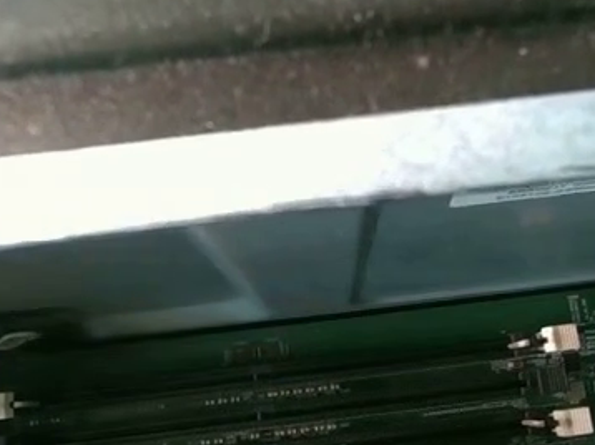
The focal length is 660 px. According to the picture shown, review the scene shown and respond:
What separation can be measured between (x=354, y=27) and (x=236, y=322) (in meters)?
0.15

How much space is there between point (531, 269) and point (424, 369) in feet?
0.14

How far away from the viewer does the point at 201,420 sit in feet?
0.58

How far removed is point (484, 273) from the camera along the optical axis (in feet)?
0.48

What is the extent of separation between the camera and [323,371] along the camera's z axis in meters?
0.18

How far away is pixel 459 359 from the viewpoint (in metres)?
0.18

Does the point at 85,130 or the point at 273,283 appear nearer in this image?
the point at 85,130

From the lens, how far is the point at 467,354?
0.18 m

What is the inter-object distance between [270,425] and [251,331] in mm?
26

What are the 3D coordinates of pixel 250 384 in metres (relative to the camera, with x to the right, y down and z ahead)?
(-0.013, 0.044, 0.180)

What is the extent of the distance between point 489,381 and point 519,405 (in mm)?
10

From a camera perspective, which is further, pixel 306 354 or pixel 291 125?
pixel 306 354

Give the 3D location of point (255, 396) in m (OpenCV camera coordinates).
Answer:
(-0.011, 0.047, 0.179)

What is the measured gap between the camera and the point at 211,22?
0.04m

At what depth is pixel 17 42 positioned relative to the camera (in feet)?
0.13

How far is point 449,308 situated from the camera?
0.18 meters

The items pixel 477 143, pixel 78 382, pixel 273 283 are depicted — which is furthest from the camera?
pixel 78 382
